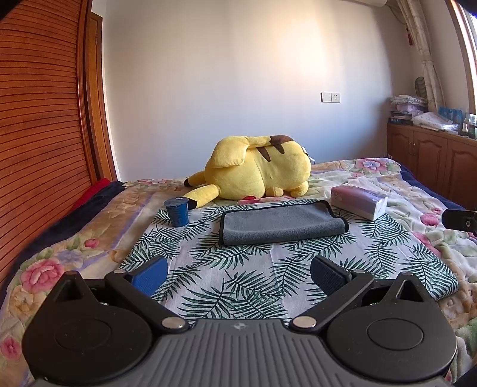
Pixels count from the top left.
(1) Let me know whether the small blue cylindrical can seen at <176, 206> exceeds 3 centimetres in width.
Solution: yes
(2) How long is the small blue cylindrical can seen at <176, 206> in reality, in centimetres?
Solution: 8.0 centimetres
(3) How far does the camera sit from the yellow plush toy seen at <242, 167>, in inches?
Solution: 29.3 inches
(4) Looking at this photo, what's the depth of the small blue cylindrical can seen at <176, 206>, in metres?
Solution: 0.560 metres
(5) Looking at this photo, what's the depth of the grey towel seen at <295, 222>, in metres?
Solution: 0.530 metres
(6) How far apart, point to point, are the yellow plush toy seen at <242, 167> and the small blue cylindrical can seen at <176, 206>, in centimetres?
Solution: 28.6 centimetres
